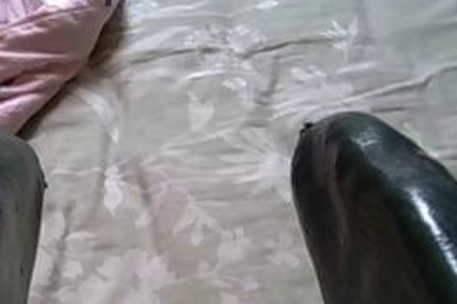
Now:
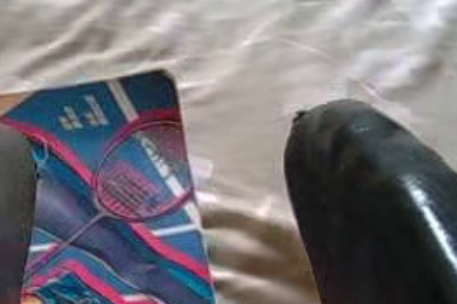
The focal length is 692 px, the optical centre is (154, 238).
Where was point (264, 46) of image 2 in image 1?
out of view
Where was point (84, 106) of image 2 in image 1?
out of view
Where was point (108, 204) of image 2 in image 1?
out of view
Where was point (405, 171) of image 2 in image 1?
on the gripper
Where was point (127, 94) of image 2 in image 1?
out of view
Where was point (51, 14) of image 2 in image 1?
out of view
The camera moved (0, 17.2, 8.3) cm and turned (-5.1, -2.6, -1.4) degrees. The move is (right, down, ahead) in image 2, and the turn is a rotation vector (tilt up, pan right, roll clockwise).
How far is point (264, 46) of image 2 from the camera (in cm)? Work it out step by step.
Match in image 1: out of view, so can't triangulate
Depth: about 33.7 cm
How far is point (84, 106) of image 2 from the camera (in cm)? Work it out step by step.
Match in image 1: out of view, so can't triangulate
Depth: about 28.6 cm
